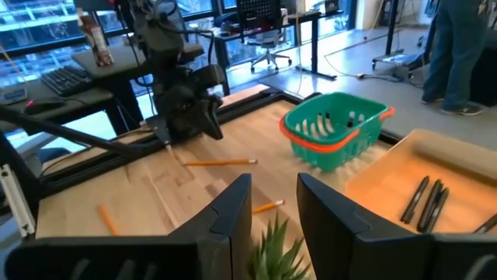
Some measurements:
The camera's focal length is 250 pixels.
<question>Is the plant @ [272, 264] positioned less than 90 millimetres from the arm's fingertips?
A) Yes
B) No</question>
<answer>B</answer>
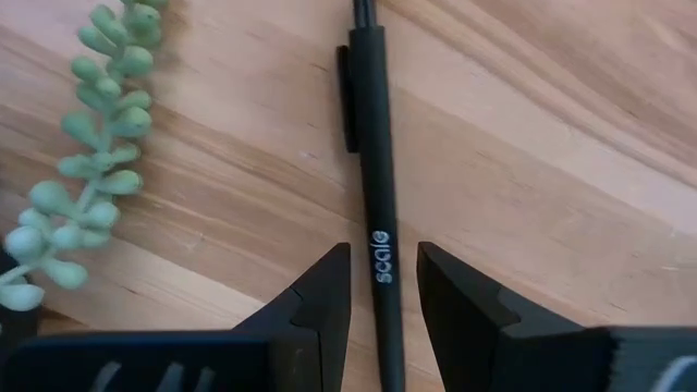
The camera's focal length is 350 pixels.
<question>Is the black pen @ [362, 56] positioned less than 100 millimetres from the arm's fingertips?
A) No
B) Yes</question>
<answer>B</answer>
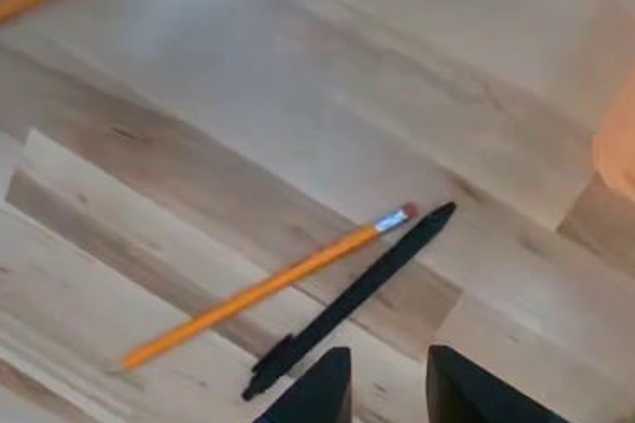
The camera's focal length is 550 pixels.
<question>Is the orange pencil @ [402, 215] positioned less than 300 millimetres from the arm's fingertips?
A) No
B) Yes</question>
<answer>B</answer>
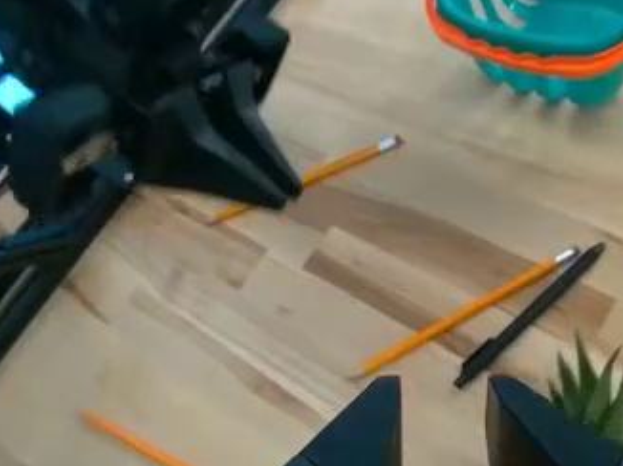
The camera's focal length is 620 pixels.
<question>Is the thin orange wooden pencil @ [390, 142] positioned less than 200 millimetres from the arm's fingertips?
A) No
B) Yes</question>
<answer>A</answer>
